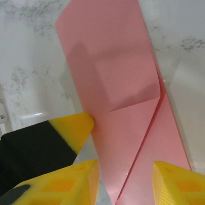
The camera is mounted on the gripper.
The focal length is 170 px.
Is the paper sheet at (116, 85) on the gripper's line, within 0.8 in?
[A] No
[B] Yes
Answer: [A]
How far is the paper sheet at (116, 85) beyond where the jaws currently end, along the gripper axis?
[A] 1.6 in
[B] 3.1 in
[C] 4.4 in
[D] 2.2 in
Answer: [D]
